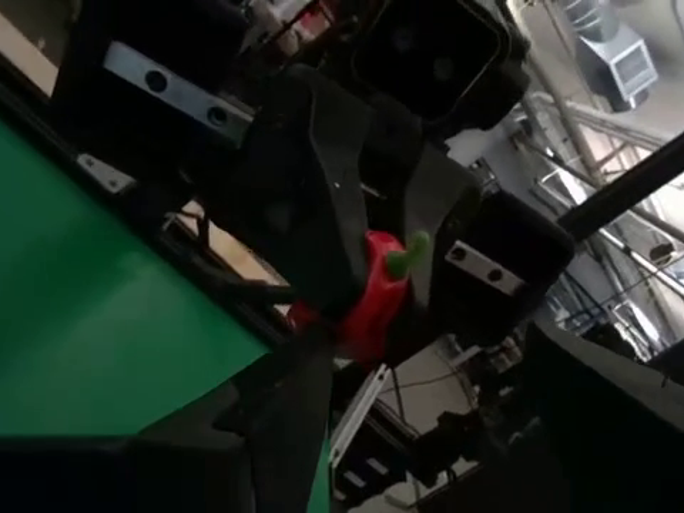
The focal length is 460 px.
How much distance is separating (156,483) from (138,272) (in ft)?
1.730

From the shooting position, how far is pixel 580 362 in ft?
0.250

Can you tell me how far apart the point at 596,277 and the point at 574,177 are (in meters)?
1.062

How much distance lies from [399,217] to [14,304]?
0.369m

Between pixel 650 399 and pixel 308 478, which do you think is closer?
pixel 650 399

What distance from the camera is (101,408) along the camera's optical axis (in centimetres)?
38.8

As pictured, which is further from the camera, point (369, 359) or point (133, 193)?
point (133, 193)

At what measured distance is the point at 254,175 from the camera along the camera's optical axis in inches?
5.57

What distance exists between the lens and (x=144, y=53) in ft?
0.483

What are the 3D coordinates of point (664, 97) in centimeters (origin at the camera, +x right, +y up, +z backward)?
(246.9, 122.2, -327.8)

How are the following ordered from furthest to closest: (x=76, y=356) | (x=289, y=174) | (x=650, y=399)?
(x=76, y=356)
(x=289, y=174)
(x=650, y=399)

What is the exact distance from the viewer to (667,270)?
372.2 centimetres

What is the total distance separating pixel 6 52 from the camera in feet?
1.880

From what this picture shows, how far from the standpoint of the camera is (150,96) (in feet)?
0.500

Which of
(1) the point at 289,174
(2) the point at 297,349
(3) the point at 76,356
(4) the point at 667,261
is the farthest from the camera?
(4) the point at 667,261

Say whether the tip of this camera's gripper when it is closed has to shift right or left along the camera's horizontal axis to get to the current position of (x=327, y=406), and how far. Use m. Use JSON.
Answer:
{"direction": "left", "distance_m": 0.025}

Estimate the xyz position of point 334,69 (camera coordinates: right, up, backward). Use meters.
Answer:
(-0.002, 0.069, -0.172)

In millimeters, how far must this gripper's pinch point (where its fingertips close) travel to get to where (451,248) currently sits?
78

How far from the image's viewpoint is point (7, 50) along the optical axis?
579 millimetres

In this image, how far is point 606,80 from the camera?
10.590ft

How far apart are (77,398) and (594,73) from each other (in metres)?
3.917

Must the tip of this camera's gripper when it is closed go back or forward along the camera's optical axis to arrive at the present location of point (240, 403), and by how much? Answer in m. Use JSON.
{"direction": "back", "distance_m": 0.041}

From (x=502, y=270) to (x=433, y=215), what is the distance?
0.056 metres

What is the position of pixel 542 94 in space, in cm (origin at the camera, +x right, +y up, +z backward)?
(198.0, 160.3, -438.0)

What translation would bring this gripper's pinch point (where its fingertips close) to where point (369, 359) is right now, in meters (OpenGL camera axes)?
(-0.015, -0.004, -0.002)

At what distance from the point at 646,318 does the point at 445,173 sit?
16.375 ft

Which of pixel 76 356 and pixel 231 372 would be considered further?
pixel 231 372
